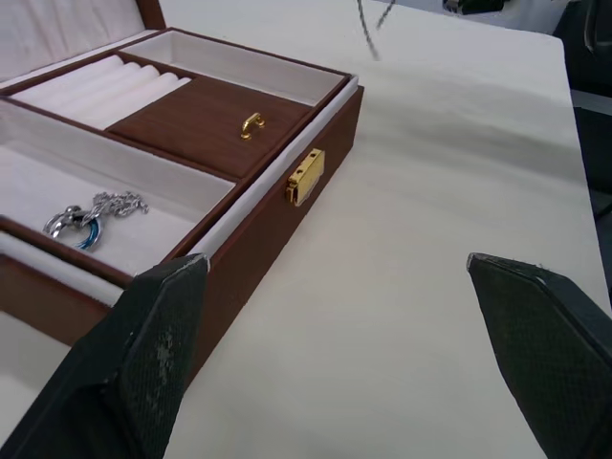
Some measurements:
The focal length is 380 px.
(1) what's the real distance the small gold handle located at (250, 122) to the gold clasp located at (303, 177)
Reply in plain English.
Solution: A string stretched from the small gold handle located at (250, 122) to the gold clasp located at (303, 177) would measure 39 millimeters.
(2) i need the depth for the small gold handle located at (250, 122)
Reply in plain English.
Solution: The estimated depth of the small gold handle located at (250, 122) from the camera is 192 millimeters.
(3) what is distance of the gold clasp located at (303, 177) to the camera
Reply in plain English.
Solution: The estimated depth of the gold clasp located at (303, 177) from the camera is 190 millimeters.
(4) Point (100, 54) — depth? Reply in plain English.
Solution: The picture puts point (100, 54) at a depth of 256 millimeters.
